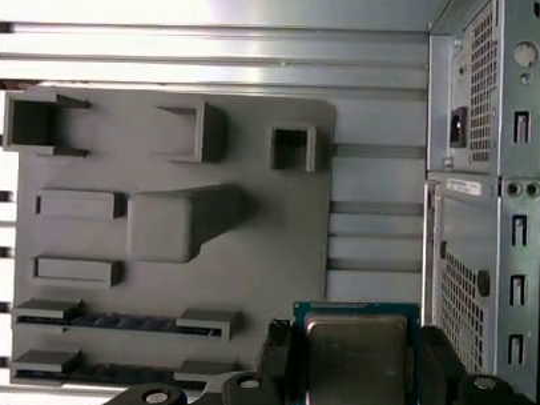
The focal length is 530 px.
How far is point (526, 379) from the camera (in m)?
0.195
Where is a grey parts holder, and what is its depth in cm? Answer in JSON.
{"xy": [170, 239], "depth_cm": 22.5}
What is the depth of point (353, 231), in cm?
36.8
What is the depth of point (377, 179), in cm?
36.7
